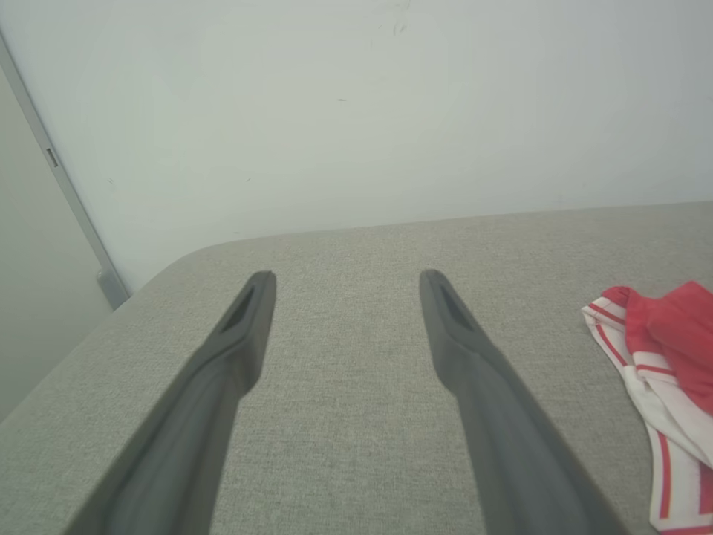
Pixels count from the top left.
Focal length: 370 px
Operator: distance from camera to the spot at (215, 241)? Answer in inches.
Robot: 31.2 in
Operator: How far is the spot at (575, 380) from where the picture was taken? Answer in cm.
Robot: 23.8 cm
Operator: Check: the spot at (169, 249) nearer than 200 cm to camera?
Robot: Yes
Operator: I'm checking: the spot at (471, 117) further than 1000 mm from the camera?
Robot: No
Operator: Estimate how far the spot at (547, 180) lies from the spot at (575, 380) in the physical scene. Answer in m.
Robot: 0.504 m
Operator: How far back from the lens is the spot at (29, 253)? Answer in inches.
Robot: 26.6 in
